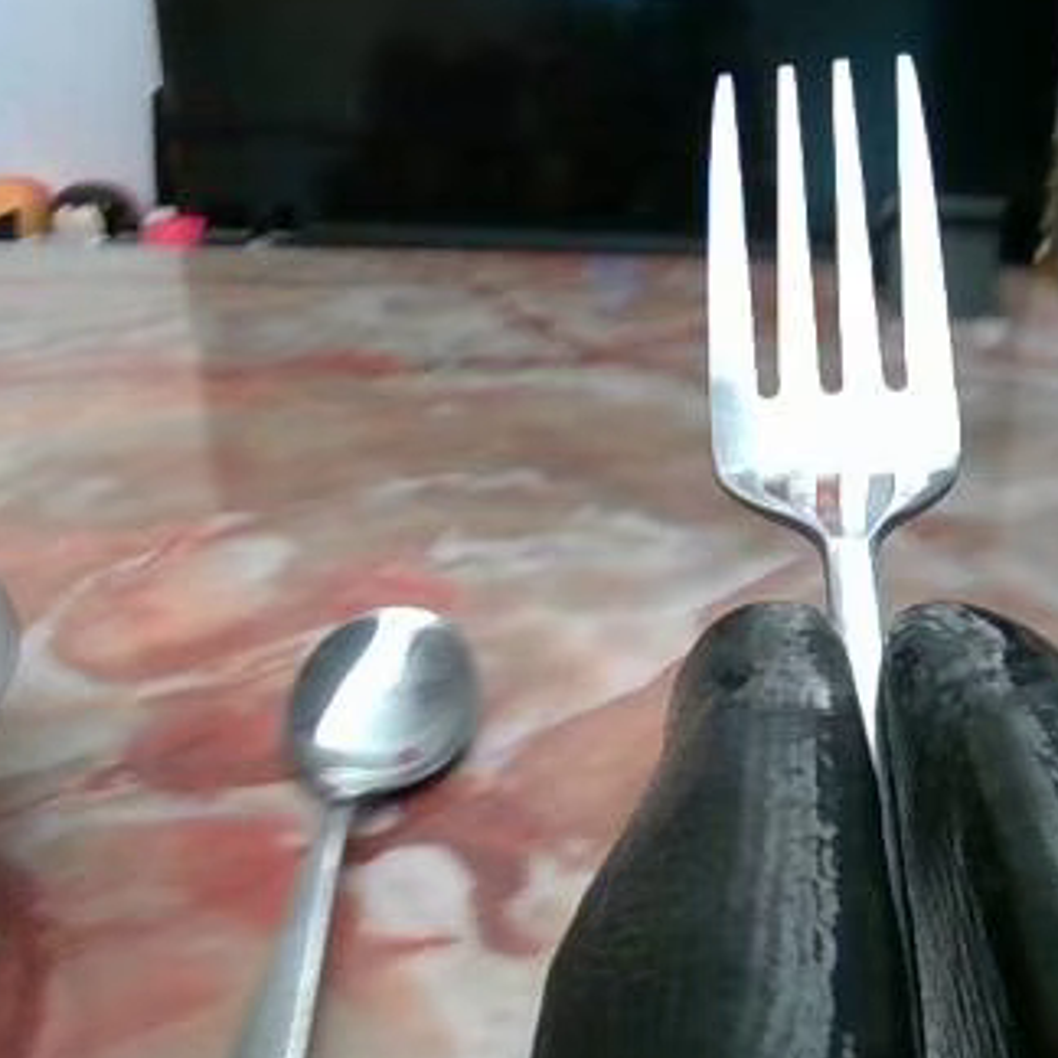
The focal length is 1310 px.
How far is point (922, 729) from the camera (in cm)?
7.9
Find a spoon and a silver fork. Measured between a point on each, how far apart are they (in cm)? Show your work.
Spoon: at (386, 690), depth ~ 28.5 cm
Silver fork: at (860, 458), depth ~ 12.9 cm
Gap across the image ~ 8.4 cm
Depth gap = 28.5 - 12.9 = 15.6 cm
Straight-line distance = sqrt(gap across the image**2 + depth gap**2) = sqrt(8.4**2 + 15.6**2) = 17.7 cm
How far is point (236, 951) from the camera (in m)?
0.227
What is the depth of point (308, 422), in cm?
53.4
